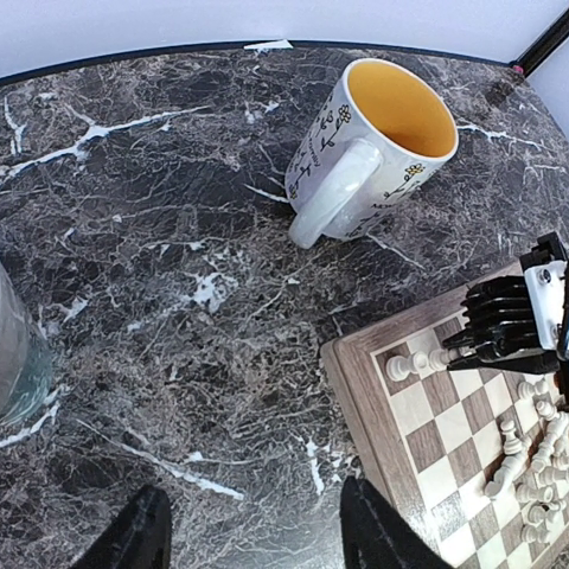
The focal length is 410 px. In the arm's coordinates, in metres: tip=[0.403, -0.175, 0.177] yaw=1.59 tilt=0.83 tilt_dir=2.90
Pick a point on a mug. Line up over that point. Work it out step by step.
Mug: at (358, 153)
Where the gripper would land: (185, 464)
Offset right in the image ~ 0.077 m
Offset up in the image ~ 0.164 m
Image right, in the arm's axes = (cos(yaw), sin(yaw)) = (cos(1.59), sin(1.59)) = (-0.019, 1.000)
Image up, in the arm's axes = (-sin(yaw), cos(yaw)) = (-1.000, -0.019)
Move = offset right * image right + offset up * image up = 0.077 * (-0.019, 1.000) + 0.164 * (-1.000, -0.019) = (-0.165, 0.074) m
New position = tip + move = (0.403, -0.175) + (-0.165, 0.074) = (0.238, -0.101) m
Distance to move = sqrt((-0.165)**2 + 0.074**2) = 0.181 m
Lined up before moving (within 0.02 m)? 0.181 >= 0.02, so no
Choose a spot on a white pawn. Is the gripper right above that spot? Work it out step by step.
White pawn: at (401, 366)
Where the gripper would land: (185, 464)
Offset right in the image ~ 0.138 m
Offset up in the image ~ 0.058 m
Image right, in the arm's axes = (cos(yaw), sin(yaw)) = (cos(1.59), sin(1.59)) = (-0.019, 1.000)
Image up, in the arm's axes = (-sin(yaw), cos(yaw)) = (-1.000, -0.019)
Move = offset right * image right + offset up * image up = 0.138 * (-0.019, 1.000) + 0.058 * (-1.000, -0.019) = (-0.061, 0.137) m
New position = tip + move = (0.403, -0.175) + (-0.061, 0.137) = (0.342, -0.038) m
Distance to move = sqrt((-0.061)**2 + 0.137**2) = 0.150 m
Lined up (within 0.02 m)? 0.150 >= 0.02, so no
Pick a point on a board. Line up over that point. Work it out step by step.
Board: at (427, 438)
Where the gripper would land: (185, 464)
Offset right in the image ~ 0.166 m
Offset up in the image ~ 0.008 m
Image right, in the arm's axes = (cos(yaw), sin(yaw)) = (cos(1.59), sin(1.59)) = (-0.019, 1.000)
Image up, in the arm's axes = (-sin(yaw), cos(yaw)) = (-1.000, -0.019)
Move = offset right * image right + offset up * image up = 0.166 * (-0.019, 1.000) + 0.008 * (-1.000, -0.019) = (-0.011, 0.166) m
New position = tip + move = (0.403, -0.175) + (-0.011, 0.166) = (0.392, -0.009) m
Distance to move = sqrt((-0.011)**2 + 0.166**2) = 0.166 m
Lined up before moving (within 0.02 m)? 0.166 >= 0.02, so no
